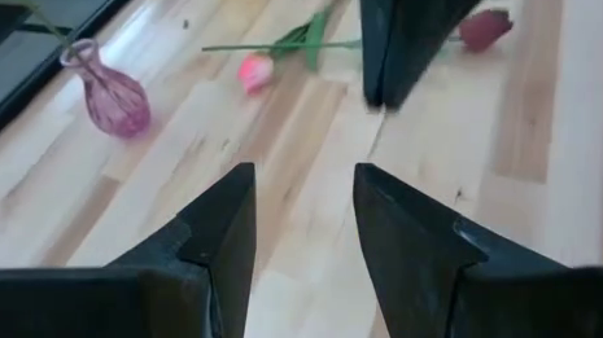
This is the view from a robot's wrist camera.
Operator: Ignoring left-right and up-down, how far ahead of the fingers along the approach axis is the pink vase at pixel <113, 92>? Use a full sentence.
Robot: The gripper's remaining advance to be level with the pink vase at pixel <113, 92> is 30.2 cm.
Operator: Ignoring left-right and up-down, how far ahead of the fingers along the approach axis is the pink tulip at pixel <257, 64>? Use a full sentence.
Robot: The gripper's remaining advance to be level with the pink tulip at pixel <257, 64> is 33.7 cm.
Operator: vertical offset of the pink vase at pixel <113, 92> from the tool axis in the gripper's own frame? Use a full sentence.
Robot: The up/down offset of the pink vase at pixel <113, 92> from the tool axis, in the tool frame, is 6.9 cm down.
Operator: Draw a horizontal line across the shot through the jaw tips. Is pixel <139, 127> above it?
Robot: Yes.
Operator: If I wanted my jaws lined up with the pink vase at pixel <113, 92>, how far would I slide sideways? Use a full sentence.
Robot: The left/right gap between the gripper fingers and the pink vase at pixel <113, 92> measures 16.3 cm to the left.
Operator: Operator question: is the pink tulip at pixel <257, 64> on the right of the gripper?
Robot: no
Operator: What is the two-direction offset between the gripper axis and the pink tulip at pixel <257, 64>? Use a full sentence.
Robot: The in-plane displacement from the gripper axis to the pink tulip at pixel <257, 64> amounts to 2.1 cm to the left and 4.9 cm down.
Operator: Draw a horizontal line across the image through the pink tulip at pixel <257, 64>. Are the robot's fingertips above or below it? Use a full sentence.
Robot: The robot's fingertips appear below the pink tulip at pixel <257, 64> in the image.
